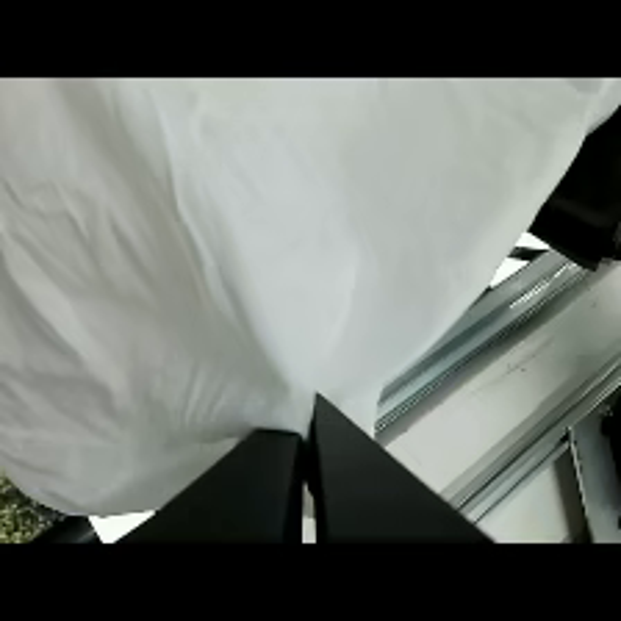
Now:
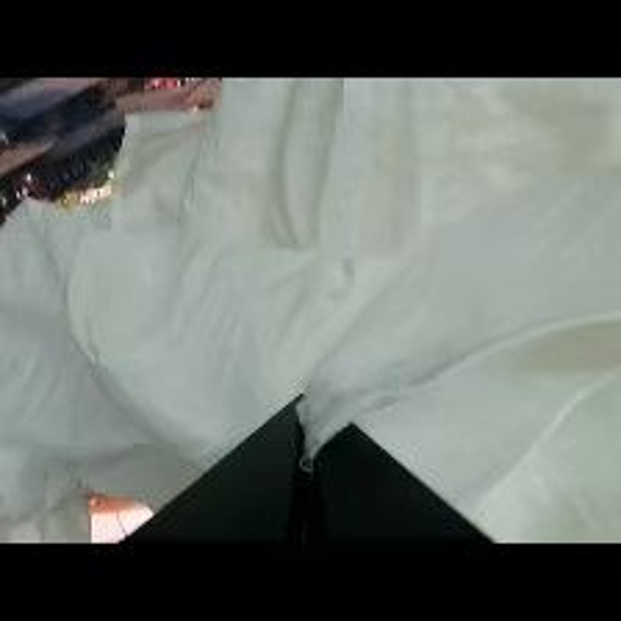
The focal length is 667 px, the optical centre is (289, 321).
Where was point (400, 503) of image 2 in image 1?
on the gripper
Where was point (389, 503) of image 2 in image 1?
on the gripper
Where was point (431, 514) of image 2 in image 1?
on the gripper
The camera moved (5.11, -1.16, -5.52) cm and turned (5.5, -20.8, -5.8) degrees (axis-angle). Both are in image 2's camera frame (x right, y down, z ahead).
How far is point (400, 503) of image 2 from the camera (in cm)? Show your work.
Same point in image 1: it moves with the camera, so can't triangulate
Depth ~ 11.7 cm
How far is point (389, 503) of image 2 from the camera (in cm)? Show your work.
Same point in image 1: it moves with the camera, so can't triangulate
Depth ~ 11.7 cm
